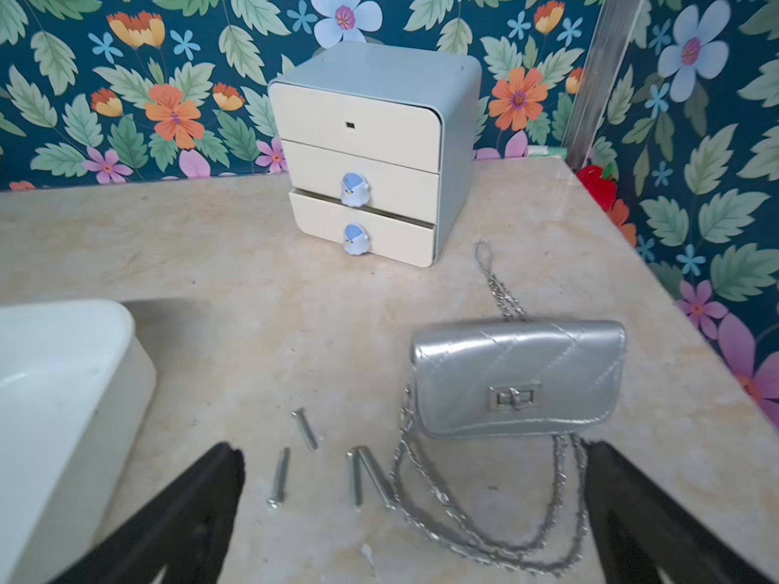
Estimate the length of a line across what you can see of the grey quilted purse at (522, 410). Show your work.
True span ≈ 12.3 cm
Endpoints: (409, 385), (587, 425)
Span in the image = √((587 - 409)² + (425 - 385)²) = 182 px
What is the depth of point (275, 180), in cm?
52.1
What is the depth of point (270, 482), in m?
0.248
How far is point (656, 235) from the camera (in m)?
0.441
